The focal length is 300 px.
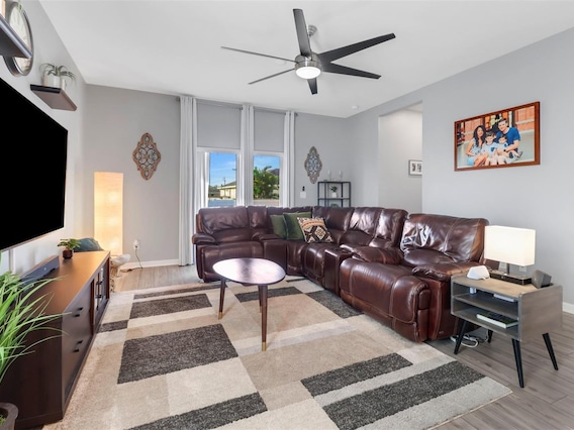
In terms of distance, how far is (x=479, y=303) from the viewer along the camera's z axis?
2.13 metres

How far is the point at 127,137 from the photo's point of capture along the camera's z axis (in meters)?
4.93

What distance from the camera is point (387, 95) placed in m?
5.13

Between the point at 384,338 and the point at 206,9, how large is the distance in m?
3.26

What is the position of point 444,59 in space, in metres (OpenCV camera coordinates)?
(1.95, -1.93, 3.74)

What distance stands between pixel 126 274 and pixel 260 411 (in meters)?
3.70

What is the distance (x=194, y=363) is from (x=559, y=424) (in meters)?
2.12

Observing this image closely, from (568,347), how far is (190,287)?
3.76 metres

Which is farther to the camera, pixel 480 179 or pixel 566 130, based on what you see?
pixel 480 179

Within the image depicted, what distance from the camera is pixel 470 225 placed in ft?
9.15

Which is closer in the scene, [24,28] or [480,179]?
[24,28]

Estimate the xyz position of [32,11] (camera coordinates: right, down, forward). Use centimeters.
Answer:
(-211, -169, 255)

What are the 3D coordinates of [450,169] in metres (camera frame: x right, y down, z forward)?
(2.34, -0.66, 4.32)

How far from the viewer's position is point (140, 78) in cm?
442

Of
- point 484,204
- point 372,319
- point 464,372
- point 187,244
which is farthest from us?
point 187,244

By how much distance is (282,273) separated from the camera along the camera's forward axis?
2.67 m

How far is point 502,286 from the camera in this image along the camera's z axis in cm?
207

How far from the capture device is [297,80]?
173 inches

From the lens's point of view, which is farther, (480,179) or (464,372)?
(480,179)

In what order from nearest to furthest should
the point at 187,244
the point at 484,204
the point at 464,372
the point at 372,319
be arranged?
the point at 464,372
the point at 372,319
the point at 484,204
the point at 187,244

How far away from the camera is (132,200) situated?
5.01 meters

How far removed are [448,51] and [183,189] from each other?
4305 millimetres

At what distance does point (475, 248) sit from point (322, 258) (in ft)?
5.43
